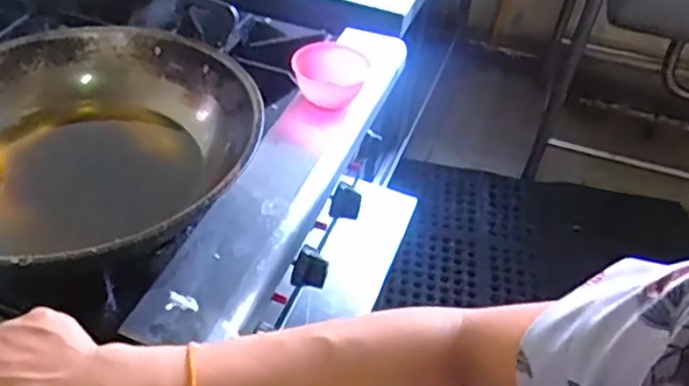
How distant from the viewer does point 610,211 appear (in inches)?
74.63

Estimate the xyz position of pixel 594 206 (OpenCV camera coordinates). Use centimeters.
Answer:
(71.7, 3.7, 193.1)

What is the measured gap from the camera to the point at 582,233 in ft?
6.143

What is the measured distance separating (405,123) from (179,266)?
3.345ft

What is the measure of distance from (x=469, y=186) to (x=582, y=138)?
0.574 meters

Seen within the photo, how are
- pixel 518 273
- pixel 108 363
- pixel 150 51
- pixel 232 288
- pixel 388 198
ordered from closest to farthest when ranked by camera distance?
pixel 108 363 → pixel 232 288 → pixel 150 51 → pixel 388 198 → pixel 518 273

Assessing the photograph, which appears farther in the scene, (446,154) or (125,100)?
(446,154)

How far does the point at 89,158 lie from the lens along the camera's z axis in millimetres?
705

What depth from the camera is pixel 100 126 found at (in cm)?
73.0

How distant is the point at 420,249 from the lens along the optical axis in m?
1.769

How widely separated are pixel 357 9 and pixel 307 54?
26.5cm

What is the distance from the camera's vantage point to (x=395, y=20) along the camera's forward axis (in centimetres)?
108.9

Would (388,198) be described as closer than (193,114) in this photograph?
No

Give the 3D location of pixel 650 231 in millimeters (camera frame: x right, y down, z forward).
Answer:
(879, 111, 1945)

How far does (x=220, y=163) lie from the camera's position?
0.714 m

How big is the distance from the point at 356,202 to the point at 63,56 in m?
0.435

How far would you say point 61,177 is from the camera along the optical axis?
684 millimetres

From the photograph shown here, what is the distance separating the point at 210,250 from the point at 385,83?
0.457 m

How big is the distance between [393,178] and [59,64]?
122.2cm

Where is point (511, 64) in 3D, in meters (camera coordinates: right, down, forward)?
(0.595, -0.462, 2.366)

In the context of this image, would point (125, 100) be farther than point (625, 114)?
No

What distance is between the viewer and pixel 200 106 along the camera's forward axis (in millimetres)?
765

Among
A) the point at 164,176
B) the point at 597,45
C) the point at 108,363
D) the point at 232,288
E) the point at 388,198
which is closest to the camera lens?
the point at 108,363
